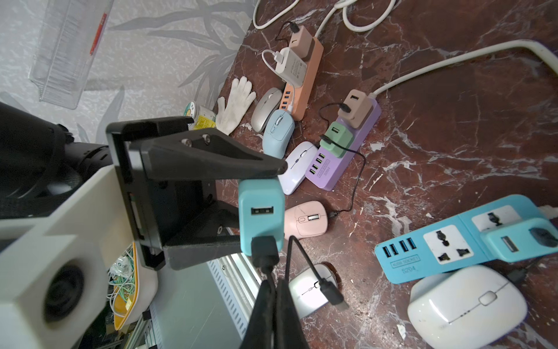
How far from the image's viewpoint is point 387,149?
31.4 cm

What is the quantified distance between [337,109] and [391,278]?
278mm

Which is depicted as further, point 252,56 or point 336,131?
point 252,56

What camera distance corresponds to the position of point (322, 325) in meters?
0.33

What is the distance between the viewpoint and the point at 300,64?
39.0cm

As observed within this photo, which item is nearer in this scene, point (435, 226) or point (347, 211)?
point (435, 226)

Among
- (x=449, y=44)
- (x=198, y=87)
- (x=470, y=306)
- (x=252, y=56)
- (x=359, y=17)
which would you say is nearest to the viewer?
(x=470, y=306)

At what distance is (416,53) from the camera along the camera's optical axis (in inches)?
12.18

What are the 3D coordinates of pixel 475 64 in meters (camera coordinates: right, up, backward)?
(0.273, 0.139, -0.262)

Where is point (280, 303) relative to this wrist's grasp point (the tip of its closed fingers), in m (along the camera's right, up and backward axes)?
(0.002, 0.004, 0.018)

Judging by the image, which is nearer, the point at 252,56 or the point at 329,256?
the point at 329,256

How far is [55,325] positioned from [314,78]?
18.33 inches

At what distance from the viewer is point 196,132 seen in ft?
0.45

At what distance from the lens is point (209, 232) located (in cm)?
15.6

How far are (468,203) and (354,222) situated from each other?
5.60 inches

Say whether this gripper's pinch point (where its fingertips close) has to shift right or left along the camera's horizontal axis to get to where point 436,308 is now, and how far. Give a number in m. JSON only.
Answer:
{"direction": "right", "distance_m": 0.187}

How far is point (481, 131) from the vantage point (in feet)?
0.82

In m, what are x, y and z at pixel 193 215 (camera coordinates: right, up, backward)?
(-0.066, -0.032, -0.166)

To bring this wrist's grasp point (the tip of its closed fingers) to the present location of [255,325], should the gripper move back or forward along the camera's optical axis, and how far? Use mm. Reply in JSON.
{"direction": "back", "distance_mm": 28}

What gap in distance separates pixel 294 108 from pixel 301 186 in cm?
15.3

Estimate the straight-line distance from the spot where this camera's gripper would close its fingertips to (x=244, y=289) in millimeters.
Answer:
414

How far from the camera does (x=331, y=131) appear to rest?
0.977ft

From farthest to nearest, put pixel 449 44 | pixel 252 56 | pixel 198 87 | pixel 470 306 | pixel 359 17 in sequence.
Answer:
1. pixel 198 87
2. pixel 252 56
3. pixel 359 17
4. pixel 449 44
5. pixel 470 306

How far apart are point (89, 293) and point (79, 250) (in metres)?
0.02

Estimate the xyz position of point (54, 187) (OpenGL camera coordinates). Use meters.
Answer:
(-0.173, -0.009, -0.155)

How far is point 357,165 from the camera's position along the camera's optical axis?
0.34 m

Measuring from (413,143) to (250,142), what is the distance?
36.4 centimetres
